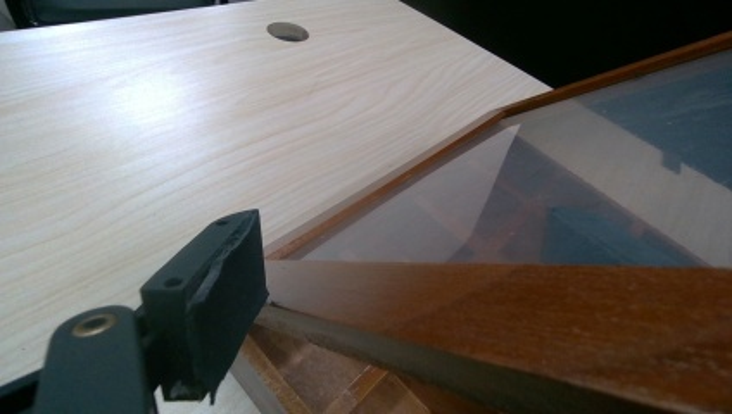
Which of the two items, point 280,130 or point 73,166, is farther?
point 280,130

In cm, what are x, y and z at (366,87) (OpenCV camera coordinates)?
(0.1, -12.9, 40.2)

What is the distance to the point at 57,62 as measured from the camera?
1.038 ft

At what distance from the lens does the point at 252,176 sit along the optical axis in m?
0.281

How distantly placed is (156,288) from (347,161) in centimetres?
26.0

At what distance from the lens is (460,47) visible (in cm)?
53.4

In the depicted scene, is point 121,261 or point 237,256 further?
point 121,261

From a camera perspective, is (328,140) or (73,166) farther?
(328,140)

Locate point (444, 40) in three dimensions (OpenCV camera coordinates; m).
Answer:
(0.112, -0.240, 0.537)

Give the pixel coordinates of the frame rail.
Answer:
(534, 318)

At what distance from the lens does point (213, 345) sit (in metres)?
0.069

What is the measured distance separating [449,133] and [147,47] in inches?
12.10

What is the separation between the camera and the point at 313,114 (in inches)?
13.72

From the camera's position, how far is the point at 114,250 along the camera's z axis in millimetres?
218

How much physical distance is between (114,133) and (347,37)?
11.88 inches

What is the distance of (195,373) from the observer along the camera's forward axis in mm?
65

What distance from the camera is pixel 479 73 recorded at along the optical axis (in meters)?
0.491

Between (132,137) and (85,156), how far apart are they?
0.109 ft
